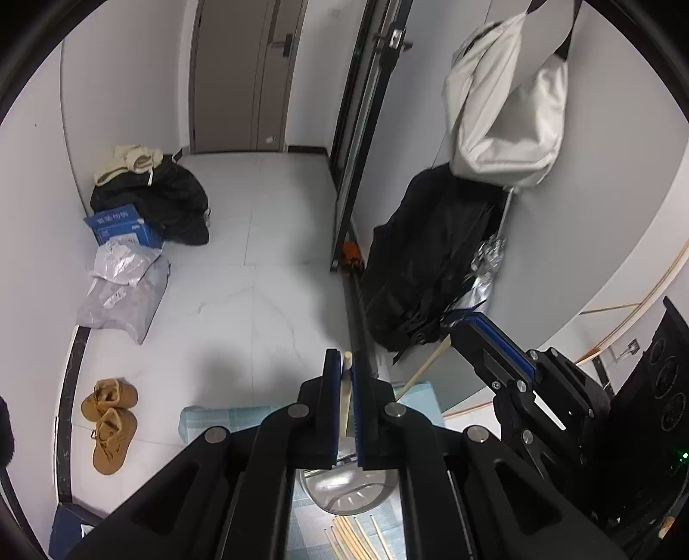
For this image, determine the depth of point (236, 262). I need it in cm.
114.4 cm
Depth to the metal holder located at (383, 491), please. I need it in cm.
24.6 cm
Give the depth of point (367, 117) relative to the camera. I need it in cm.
69.3 cm
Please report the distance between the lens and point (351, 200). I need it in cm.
92.5 cm
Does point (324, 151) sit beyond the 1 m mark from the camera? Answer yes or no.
Yes
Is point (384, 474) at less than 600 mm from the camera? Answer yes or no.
Yes
